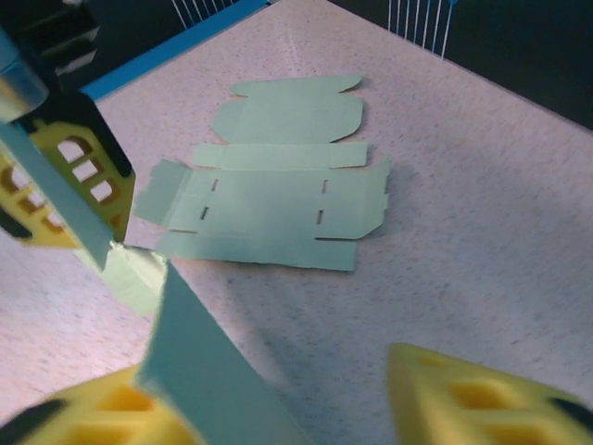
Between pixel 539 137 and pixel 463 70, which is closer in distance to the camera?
pixel 539 137

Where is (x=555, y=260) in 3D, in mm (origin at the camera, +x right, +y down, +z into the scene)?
(243, 33, 339)

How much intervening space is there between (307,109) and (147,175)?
0.796ft

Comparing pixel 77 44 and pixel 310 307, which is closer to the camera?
pixel 77 44

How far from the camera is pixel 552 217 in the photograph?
36.2 cm

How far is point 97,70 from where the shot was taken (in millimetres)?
684

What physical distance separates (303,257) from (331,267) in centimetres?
3.4

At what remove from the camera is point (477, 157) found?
41.7cm

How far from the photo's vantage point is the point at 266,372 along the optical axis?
0.337 meters

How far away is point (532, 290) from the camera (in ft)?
1.079

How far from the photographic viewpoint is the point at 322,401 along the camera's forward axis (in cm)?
31.4

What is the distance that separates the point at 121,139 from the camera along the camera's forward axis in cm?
56.3

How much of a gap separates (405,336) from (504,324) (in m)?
0.087

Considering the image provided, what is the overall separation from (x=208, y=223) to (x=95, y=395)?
1.257 feet

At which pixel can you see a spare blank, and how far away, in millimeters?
(278,199), 440 millimeters

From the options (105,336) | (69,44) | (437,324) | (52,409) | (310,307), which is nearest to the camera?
(52,409)

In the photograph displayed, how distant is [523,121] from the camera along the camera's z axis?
1.417 feet

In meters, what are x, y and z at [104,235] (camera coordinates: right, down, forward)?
(-0.087, 0.004, 0.163)
